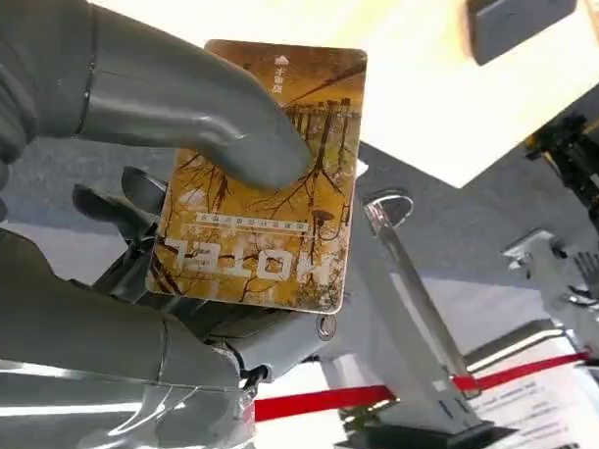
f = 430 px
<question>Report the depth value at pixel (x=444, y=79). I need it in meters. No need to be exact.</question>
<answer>approx. 0.31 meters</answer>
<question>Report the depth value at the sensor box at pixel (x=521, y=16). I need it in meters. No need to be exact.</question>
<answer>approx. 0.26 meters</answer>
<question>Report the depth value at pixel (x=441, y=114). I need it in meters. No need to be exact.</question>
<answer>approx. 0.34 meters</answer>
